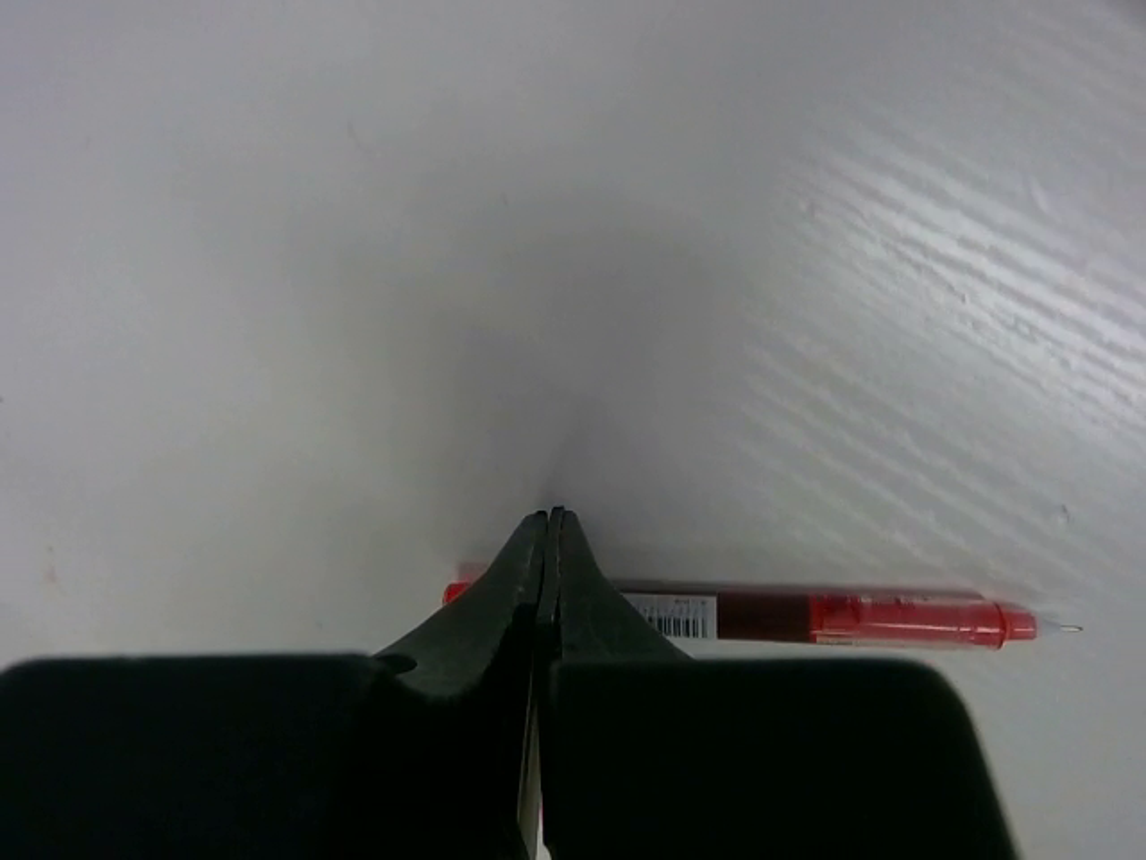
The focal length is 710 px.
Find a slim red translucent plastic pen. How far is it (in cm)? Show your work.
Pixel: (821, 617)
Endpoints: (845, 644), (847, 592)
Size in the image = sqrt((847 - 845)^2 + (644 - 592)^2) = 52 px
Real size ≈ 1.0 cm
Depth = focal length * real size / size in the image = 710 * 1.0 / 52 = 13.7 cm
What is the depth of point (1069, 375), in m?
0.126
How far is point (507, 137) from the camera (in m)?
0.139
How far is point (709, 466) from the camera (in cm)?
14.4
